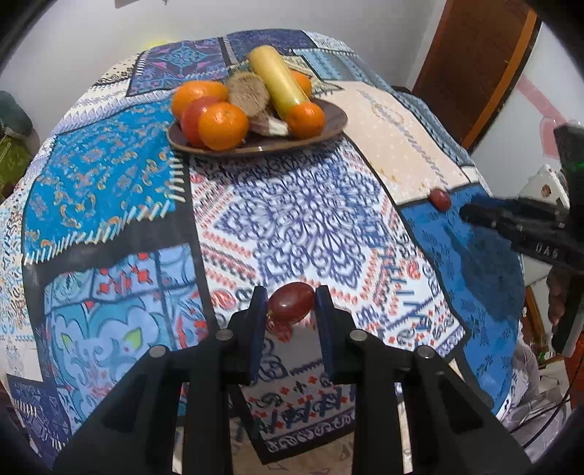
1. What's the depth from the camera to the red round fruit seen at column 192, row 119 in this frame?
154mm.
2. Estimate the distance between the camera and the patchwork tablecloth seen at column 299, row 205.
172mm.
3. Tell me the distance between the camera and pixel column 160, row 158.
178mm.
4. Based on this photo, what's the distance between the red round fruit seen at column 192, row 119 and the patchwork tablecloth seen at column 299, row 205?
116mm.
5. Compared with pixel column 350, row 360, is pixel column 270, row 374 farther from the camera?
Yes.
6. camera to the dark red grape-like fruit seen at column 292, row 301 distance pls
114mm.
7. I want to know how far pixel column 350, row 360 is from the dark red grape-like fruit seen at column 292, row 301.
49mm.
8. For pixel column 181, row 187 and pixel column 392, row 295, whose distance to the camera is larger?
Pixel column 181, row 187.
